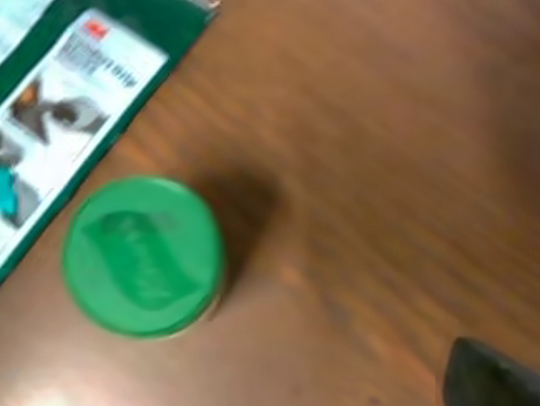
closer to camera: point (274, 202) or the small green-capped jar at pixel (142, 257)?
The small green-capped jar at pixel (142, 257).
